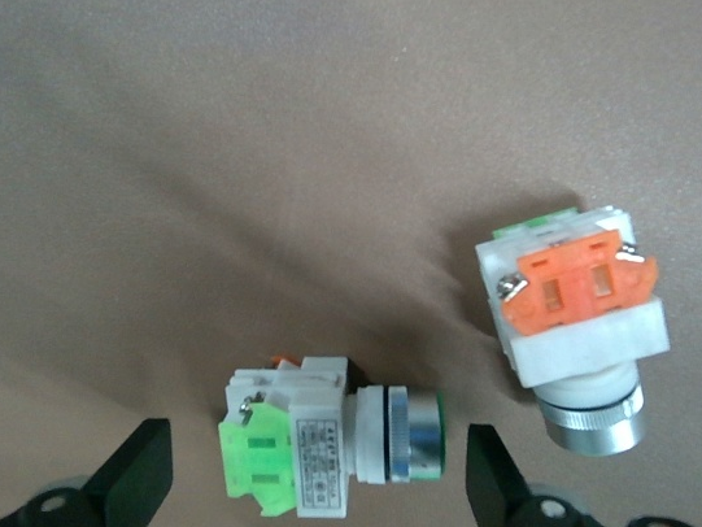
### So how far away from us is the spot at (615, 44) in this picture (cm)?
12.7 centimetres

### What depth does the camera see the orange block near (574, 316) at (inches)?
4.7 inches

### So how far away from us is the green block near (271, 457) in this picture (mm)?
139 millimetres

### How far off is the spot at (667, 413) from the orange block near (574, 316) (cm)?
6.8 centimetres

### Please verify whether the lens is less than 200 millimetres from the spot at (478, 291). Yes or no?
yes

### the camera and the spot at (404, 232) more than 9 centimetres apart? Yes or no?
yes

